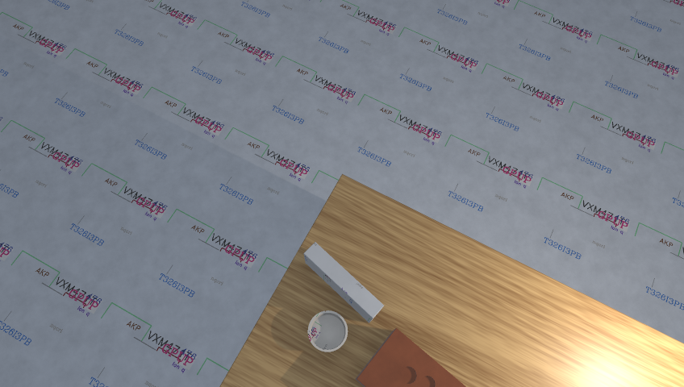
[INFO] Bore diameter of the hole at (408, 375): 1.2 inches
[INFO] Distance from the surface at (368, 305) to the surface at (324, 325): 4.5 inches
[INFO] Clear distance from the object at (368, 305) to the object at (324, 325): 1.2 inches
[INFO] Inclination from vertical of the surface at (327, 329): 90°
